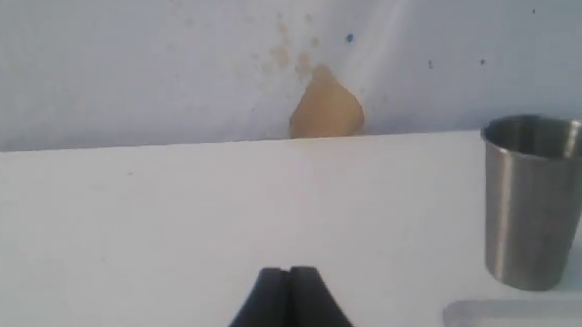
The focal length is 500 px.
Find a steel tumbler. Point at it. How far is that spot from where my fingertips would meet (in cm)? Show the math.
Where the fingertips would meet: pixel (287, 295), depth ≈ 12.0 cm
Steel tumbler: pixel (539, 202), depth ≈ 37.5 cm
Ahead = object depth - fingertip depth = 37.5 - 12.0 = 25.5 cm
Right of the fingertips ≈ 19.0 cm
Down from the fingertips ≈ -0.2 cm
Distance = sqrt(ahead^2 + right^2 + down^2) = sqrt(25.5^2 + 19.0^2 + (-0.2)^2) = 31.8 cm
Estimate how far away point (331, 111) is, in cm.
76.0
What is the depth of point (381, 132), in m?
0.772
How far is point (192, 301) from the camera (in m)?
0.423
